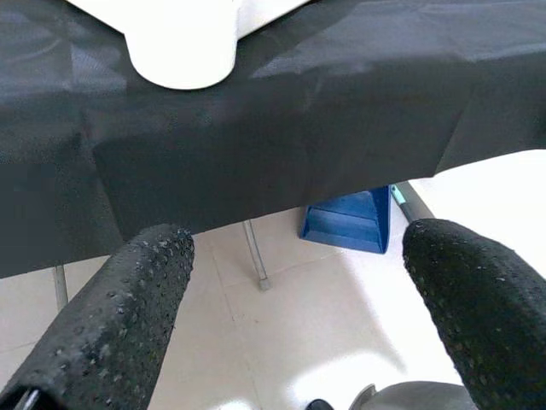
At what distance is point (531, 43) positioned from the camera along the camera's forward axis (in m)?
0.302

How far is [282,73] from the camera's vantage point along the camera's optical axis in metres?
0.226

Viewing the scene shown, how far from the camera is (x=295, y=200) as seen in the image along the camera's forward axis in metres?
0.303

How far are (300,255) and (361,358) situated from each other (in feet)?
0.917

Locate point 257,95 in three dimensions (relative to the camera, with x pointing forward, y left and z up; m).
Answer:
(0.223, 0.013, 0.069)

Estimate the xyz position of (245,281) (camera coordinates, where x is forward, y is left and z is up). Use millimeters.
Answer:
(865, 80, -187)

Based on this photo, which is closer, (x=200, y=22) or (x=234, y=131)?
(x=200, y=22)

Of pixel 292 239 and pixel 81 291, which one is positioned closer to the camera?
pixel 81 291

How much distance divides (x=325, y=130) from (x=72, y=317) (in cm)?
22.4

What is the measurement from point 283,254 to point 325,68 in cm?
71.0

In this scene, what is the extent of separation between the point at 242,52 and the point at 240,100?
1.21 inches

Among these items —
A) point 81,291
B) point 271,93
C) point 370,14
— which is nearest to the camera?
point 81,291

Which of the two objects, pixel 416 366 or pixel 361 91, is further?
pixel 416 366

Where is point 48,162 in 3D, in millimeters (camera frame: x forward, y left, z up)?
(196, 129, 24)

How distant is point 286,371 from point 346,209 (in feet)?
1.387

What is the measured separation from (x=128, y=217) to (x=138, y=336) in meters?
0.197

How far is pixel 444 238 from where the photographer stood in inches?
3.41

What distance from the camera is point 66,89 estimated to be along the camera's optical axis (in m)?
0.188

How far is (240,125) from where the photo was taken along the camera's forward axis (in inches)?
8.94

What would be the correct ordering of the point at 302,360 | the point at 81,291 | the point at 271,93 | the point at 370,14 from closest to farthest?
the point at 81,291 < the point at 271,93 < the point at 370,14 < the point at 302,360

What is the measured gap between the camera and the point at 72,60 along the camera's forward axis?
7.91 inches

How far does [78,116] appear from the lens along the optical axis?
19.1cm

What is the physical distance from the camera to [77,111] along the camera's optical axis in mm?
190
